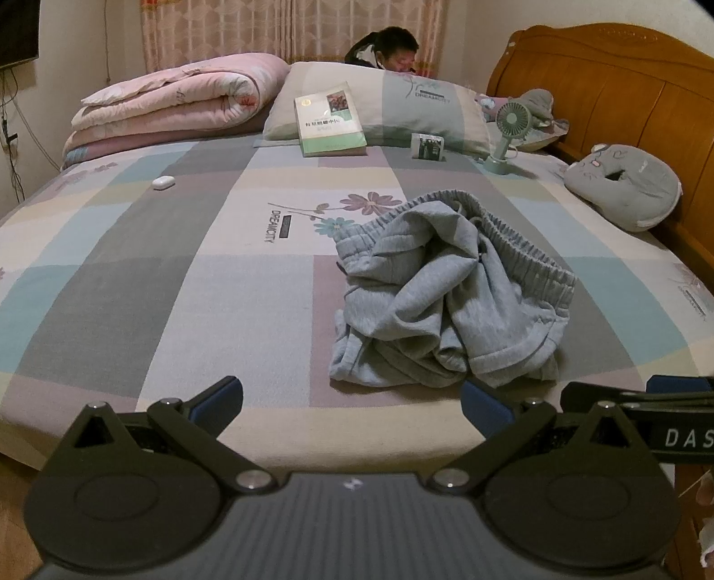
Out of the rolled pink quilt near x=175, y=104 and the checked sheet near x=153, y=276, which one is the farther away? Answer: rolled pink quilt
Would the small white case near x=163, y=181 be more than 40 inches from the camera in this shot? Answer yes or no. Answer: no
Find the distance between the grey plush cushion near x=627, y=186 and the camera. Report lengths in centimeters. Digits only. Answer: 63.4
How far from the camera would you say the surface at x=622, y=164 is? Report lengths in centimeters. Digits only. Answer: 67.9
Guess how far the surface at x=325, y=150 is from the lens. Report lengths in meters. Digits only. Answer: 0.813
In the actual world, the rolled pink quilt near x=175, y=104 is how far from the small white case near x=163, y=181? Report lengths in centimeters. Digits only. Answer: 48.8
